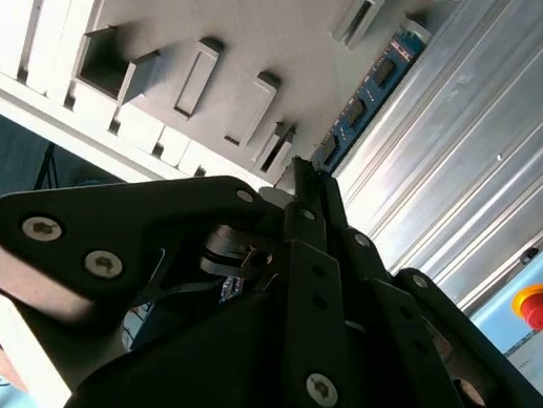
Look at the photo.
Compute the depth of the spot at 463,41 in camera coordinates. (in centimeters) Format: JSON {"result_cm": 28.6}
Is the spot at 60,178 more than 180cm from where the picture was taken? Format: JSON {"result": false}
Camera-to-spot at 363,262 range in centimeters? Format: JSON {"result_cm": 11.8}
